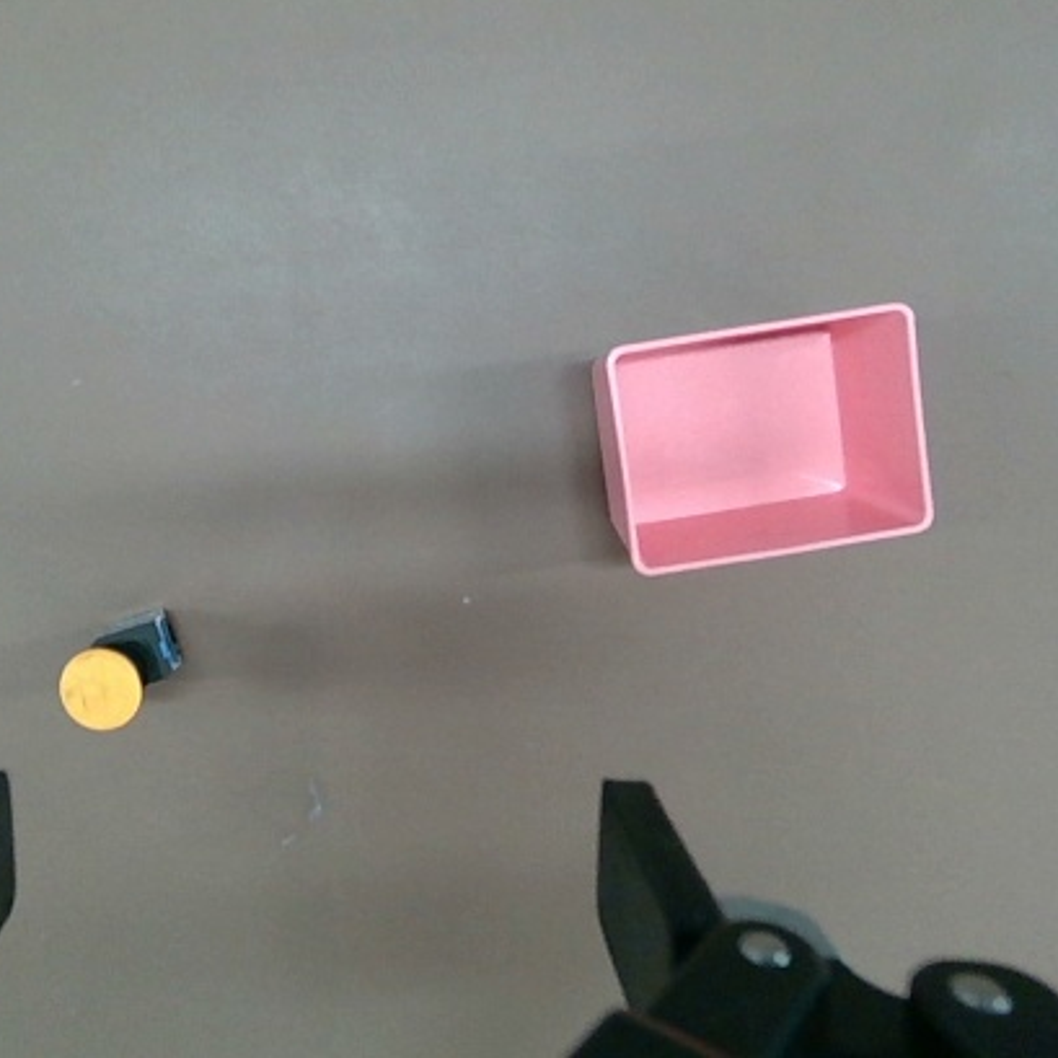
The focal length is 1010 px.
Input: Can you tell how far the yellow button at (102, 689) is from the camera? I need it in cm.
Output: 46.4
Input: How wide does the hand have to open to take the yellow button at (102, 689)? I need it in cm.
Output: 3.9
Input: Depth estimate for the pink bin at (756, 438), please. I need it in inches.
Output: 21.0
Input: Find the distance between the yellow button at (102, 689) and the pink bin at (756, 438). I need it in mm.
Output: 357
